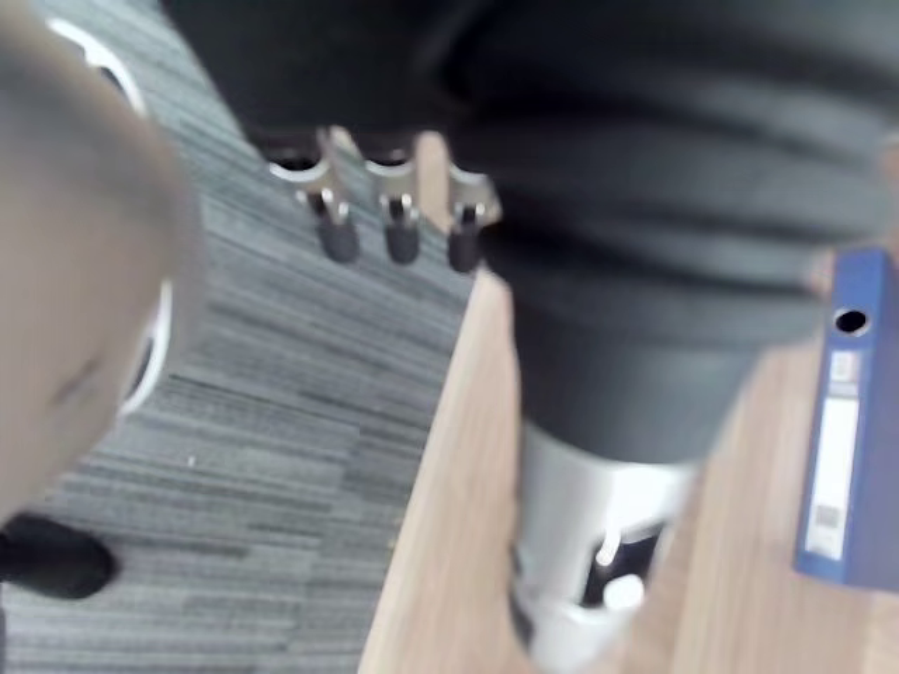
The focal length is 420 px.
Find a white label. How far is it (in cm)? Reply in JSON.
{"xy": [832, 485], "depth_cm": 36.1}
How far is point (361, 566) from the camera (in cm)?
62.2
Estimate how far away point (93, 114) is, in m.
0.115
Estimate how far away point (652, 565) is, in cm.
9.5
